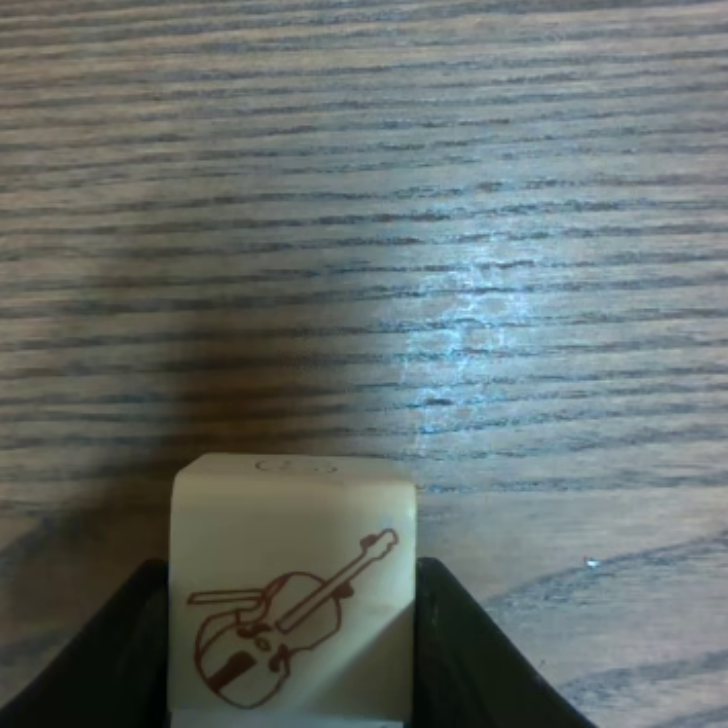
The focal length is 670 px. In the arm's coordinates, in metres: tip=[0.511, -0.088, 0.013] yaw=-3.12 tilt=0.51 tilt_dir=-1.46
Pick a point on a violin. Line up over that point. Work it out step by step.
Violin: pixel (284, 622)
Where the gripper would land: (273, 595)
Gap right in the image ≈ 0.003 m
Gap up in the image ≈ 0.000 m
Image right, in the arm's axes = (cos(yaw), sin(yaw)) = (cos(-3.12), sin(-3.12)) = (-1.000, -0.022)
Image up, in the arm's axes = (-sin(yaw), cos(yaw)) = (0.022, -1.000)
Move = gap right · image right + gap up · image up = 0.003 · (-1.000, -0.022) + 0.000 · (0.022, -1.000) = (-0.003, 0.000) m
New position = tip + move = (0.511, -0.088) + (-0.003, 0.000) = (0.508, -0.088) m
Length of the move = √((-0.003)² + 0.000²) = 0.003 m
Lined up before the move (within 0.02 m)? 0.003 < 0.02, so yes
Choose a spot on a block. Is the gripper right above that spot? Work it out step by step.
Block: pixel (293, 523)
Where the gripper would land: (273, 595)
Gap right in the image ≈ 0.003 m
Gap up in the image ≈ 0.013 m
Image right, in the arm's axes = (cos(yaw), sin(yaw)) = (cos(-3.12), sin(-3.12)) = (-1.000, -0.022)
Image up, in the arm's axes = (-sin(yaw), cos(yaw)) = (0.022, -1.000)
Move = gap right · image right + gap up · image up = 0.003 · (-1.000, -0.022) + 0.013 · (0.022, -1.000) = (-0.003, -0.013) m
New position = tip + move = (0.511, -0.088) + (-0.003, -0.013) = (0.508, -0.101) m
Length of the move = √((-0.003)² + (-0.013)²) = 0.013 m
Lined up (within 0.02 m)? 0.013 < 0.02, so yes
